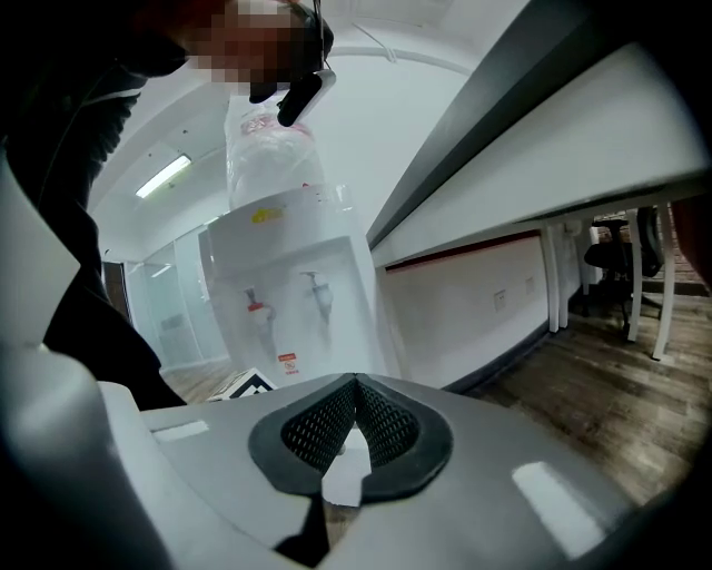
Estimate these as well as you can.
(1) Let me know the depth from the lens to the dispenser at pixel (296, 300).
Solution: about 0.259m
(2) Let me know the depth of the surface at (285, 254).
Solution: about 0.247m
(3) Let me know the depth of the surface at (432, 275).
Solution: about 0.600m
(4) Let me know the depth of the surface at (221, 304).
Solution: about 0.242m
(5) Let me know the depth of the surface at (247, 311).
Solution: about 0.251m
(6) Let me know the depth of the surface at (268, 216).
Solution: about 0.235m
